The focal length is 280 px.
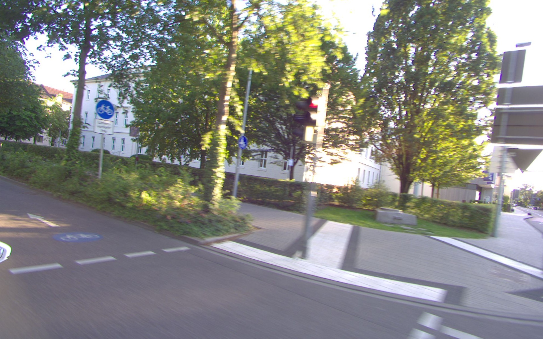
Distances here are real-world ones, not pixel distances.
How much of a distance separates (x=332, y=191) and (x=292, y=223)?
6823mm

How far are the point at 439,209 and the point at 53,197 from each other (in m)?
16.3

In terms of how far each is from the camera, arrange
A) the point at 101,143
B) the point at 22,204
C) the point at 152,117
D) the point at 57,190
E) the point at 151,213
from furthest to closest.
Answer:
the point at 101,143, the point at 152,117, the point at 57,190, the point at 22,204, the point at 151,213

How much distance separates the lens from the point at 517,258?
8.65 meters

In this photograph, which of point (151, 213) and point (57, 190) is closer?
point (151, 213)

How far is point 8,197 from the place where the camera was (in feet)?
26.3

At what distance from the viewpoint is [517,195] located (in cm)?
5867

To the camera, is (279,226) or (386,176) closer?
(279,226)

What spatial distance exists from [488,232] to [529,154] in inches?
279

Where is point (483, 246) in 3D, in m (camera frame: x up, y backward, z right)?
(-2.33, -9.75, 7.35)

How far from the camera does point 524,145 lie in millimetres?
7570

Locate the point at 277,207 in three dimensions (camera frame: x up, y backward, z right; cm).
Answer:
(-134, -1264, 21)

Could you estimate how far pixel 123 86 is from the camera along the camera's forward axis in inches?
508

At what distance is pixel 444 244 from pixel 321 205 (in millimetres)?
6430

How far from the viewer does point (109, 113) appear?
8.91 meters

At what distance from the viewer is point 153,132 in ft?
60.4

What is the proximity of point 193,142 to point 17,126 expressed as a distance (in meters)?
36.3

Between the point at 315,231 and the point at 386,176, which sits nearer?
the point at 315,231

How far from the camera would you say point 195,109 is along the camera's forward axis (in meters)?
18.0

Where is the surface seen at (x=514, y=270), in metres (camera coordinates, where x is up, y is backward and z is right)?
(-2.26, -7.00, 6.08)

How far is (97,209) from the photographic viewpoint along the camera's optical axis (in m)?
7.54

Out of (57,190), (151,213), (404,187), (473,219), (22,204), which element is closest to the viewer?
(151,213)

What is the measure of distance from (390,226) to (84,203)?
10.9 metres
